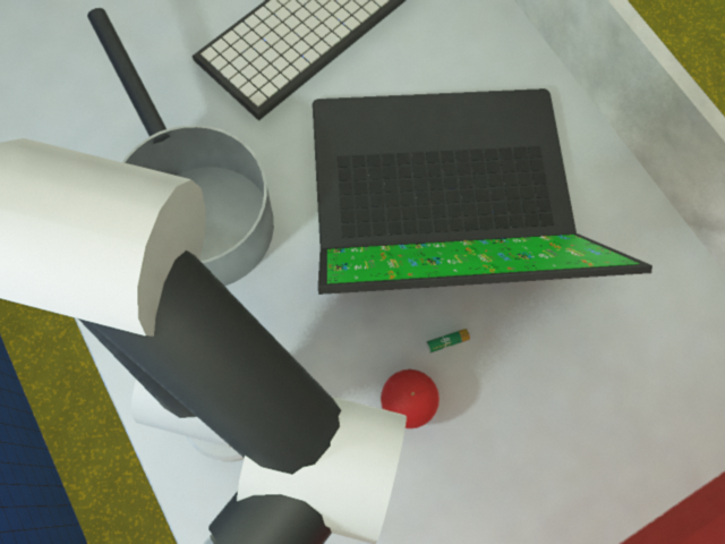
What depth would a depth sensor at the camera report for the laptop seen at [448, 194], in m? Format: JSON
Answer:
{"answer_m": 0.828}
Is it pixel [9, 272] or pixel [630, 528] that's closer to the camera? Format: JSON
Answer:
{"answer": "pixel [9, 272]"}
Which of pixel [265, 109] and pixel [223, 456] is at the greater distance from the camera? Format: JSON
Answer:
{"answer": "pixel [265, 109]"}
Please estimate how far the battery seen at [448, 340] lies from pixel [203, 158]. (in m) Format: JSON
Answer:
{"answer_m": 0.373}
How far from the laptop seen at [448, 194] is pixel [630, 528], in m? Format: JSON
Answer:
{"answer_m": 0.435}
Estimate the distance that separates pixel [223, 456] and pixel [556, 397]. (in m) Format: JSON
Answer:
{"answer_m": 0.379}
